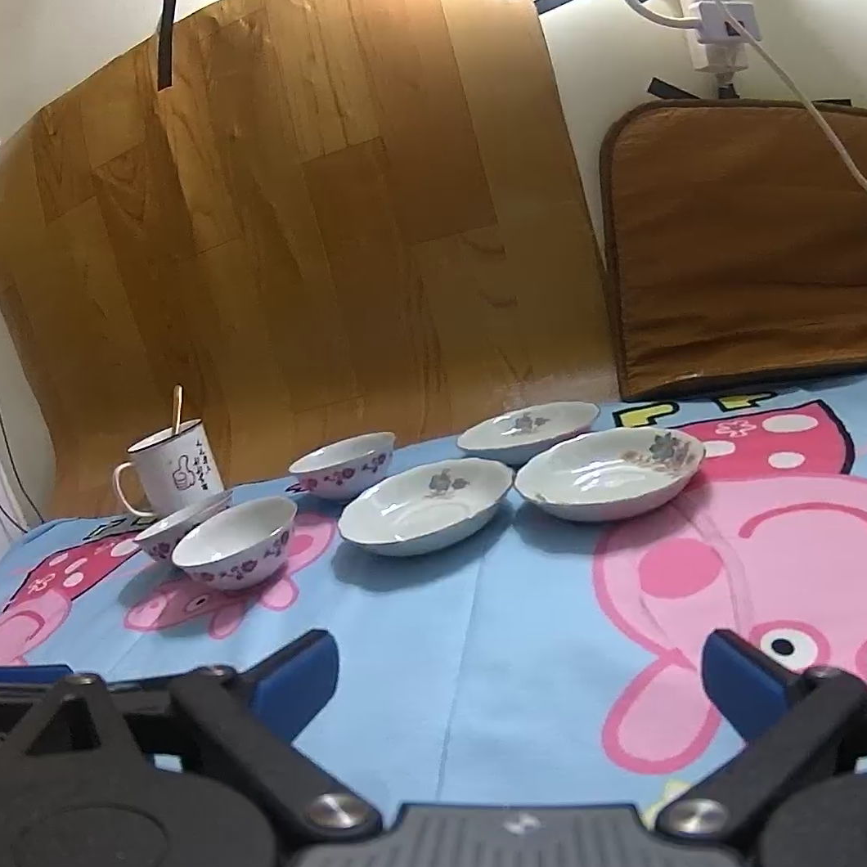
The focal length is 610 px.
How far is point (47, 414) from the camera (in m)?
0.666
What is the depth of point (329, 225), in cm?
56.5
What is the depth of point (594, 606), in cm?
28.1
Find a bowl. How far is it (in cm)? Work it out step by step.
Pixel: (339, 471)
Endpoints: (301, 486), (392, 451)
Span in pixels = √((392 − 301)² + (486 − 451)²) = 97 px
Real span ≈ 7.7 cm
Distance = focal length × real span / span in pixels = 610 × 7.7 / 97 = 48.4 cm
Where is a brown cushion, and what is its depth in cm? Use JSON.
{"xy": [748, 257], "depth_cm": 53.9}
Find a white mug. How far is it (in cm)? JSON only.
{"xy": [176, 467], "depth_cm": 54.3}
